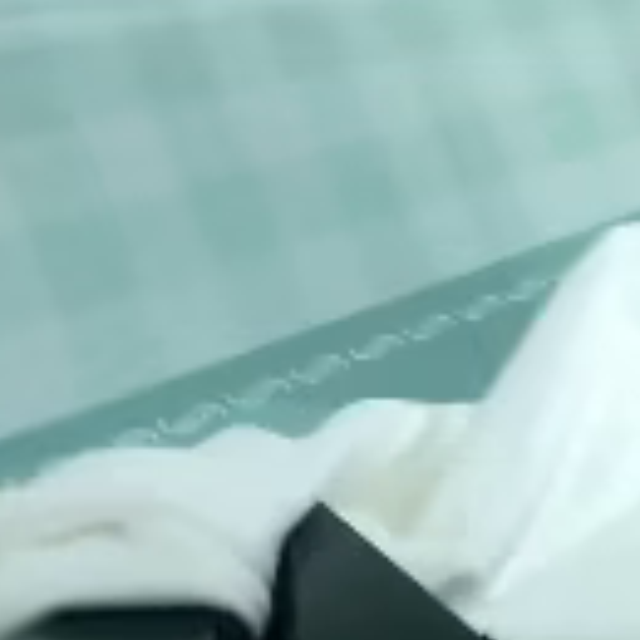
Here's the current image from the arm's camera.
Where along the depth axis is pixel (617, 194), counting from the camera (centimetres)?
roughly 67.9cm

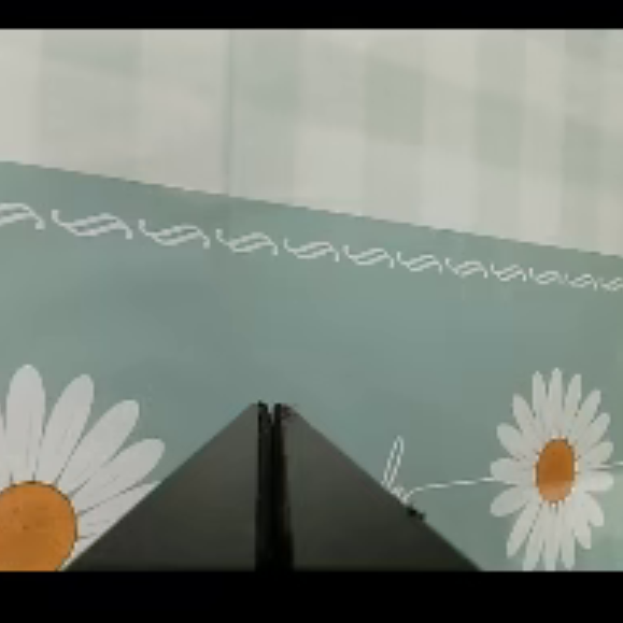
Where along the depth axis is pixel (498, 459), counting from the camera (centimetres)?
roughly 43.9cm

